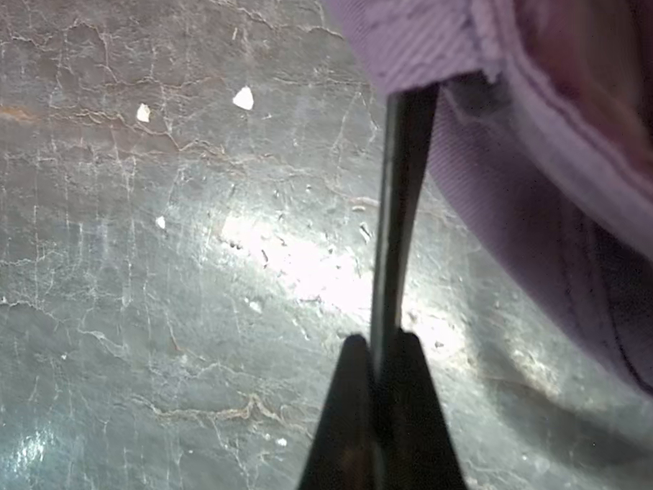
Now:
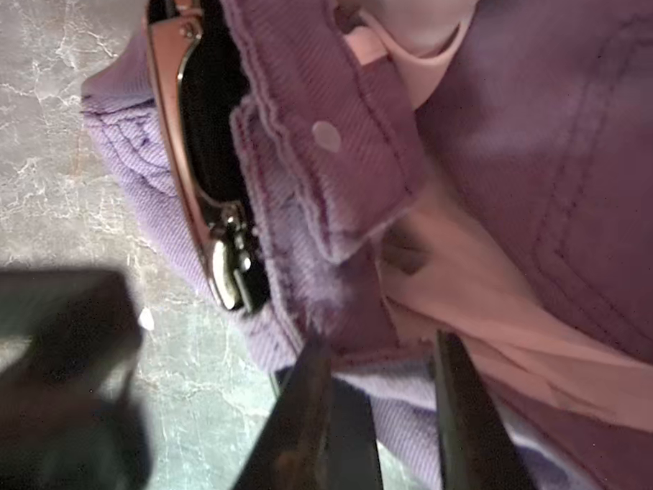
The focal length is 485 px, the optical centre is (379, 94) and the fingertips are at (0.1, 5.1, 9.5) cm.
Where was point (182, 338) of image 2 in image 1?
[286, 120]
